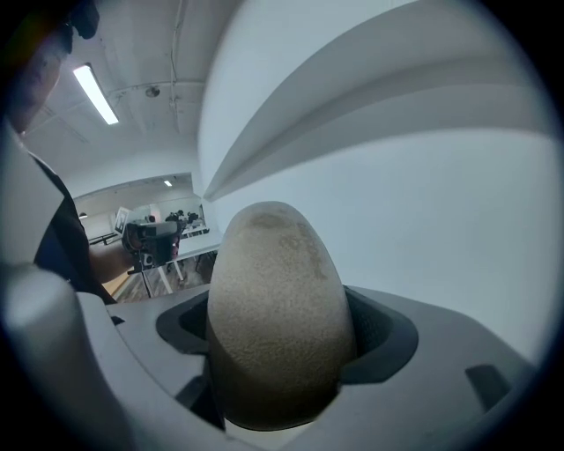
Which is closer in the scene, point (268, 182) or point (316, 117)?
point (316, 117)

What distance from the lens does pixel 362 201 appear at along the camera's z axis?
34.7 centimetres

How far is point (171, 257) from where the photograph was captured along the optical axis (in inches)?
10.71

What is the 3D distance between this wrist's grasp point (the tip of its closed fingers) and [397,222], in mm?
351

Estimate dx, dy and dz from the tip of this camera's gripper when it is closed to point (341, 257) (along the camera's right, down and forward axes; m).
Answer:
(0.219, 0.071, 0.334)

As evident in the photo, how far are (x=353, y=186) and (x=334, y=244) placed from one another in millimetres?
213

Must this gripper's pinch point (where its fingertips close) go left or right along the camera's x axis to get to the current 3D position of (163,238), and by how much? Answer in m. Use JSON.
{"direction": "left", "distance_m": 0.262}

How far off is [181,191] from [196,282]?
6.575 meters

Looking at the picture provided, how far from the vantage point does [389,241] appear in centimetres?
30.0

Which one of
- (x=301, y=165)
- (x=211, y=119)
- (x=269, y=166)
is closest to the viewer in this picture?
(x=301, y=165)

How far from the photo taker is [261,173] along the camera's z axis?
78.2 centimetres

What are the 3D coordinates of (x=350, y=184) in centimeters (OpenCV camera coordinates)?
(20.8, -11.6, 36.8)

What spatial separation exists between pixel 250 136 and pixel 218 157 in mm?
464

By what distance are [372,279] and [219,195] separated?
2142 millimetres

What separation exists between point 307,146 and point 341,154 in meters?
0.156

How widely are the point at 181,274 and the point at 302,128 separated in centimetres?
335.1

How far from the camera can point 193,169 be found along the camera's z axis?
2.793 meters

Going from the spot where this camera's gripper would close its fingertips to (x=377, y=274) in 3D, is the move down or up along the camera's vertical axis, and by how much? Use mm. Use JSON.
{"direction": "down", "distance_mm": 103}

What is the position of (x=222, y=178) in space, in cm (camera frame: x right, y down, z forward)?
(-63.1, -47.6, 130.8)

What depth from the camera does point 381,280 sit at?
0.328 m

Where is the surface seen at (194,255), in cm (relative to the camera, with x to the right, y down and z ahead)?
(-112.7, 41.4, 150.9)

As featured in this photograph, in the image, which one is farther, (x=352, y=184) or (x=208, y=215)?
(x=208, y=215)

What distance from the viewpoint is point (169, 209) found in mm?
6123

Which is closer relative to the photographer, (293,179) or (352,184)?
(352,184)

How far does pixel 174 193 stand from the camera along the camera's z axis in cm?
618.4

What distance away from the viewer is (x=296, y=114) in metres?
0.402

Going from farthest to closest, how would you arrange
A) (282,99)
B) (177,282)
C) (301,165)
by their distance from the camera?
(177,282), (301,165), (282,99)
